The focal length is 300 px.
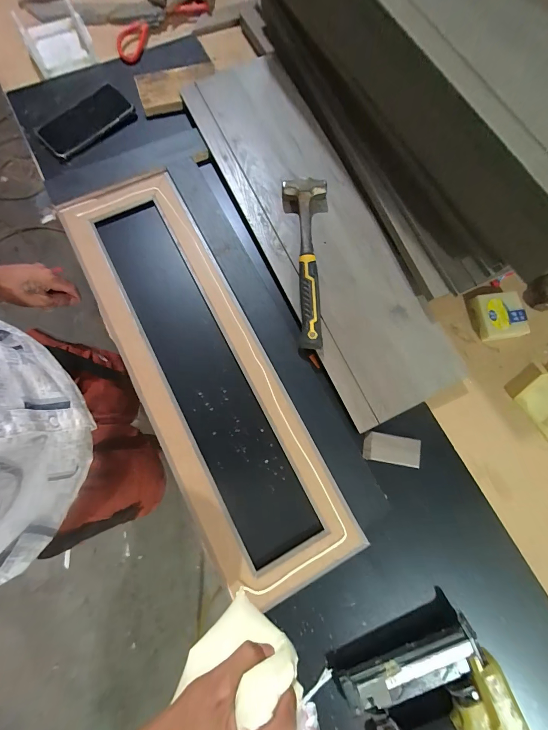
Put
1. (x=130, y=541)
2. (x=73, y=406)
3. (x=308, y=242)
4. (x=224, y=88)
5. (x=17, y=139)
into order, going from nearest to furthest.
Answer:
(x=73, y=406) → (x=308, y=242) → (x=224, y=88) → (x=130, y=541) → (x=17, y=139)

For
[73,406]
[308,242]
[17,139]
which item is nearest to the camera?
[73,406]

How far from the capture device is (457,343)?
48.2cm

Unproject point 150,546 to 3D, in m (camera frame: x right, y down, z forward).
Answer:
(-0.469, 0.688, 1.132)

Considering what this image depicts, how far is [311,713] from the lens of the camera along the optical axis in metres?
0.252

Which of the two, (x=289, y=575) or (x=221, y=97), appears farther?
(x=221, y=97)

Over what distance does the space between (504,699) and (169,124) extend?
95.6 cm

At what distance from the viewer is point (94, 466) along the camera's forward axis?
0.478 m

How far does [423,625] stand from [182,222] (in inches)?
26.68

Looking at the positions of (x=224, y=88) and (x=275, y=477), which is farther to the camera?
(x=224, y=88)

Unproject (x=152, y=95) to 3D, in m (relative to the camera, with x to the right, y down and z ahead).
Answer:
(-0.214, -0.478, 0.529)

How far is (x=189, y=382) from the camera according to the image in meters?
0.458

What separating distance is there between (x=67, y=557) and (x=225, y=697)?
47.22 inches

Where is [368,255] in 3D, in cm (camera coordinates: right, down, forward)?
(15.1, -17.4, 47.7)

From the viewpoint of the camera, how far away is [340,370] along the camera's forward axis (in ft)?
1.501

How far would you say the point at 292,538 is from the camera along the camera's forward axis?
410 mm

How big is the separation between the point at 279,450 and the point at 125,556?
1.073m

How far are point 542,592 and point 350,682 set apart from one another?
11.63 inches

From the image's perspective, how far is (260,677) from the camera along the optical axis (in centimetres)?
26.1

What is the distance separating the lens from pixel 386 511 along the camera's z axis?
16.49 inches

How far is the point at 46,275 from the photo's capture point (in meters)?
0.486

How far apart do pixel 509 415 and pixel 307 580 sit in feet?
1.266

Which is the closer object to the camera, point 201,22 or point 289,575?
point 289,575
